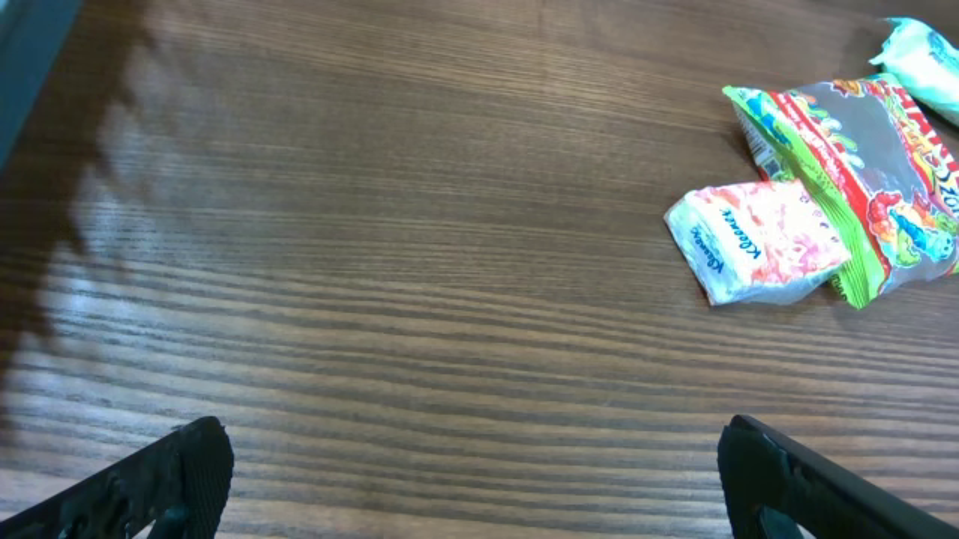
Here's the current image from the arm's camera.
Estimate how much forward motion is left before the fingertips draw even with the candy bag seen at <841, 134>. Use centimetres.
Approx. 19.0 centimetres
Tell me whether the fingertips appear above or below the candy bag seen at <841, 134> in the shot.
Below
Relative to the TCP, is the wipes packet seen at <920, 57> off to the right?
Yes
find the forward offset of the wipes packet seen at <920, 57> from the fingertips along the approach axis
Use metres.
Approx. 0.289 metres
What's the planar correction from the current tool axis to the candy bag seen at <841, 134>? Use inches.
Right 7.5 inches and up 1.0 inches
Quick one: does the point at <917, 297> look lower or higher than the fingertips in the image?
Higher
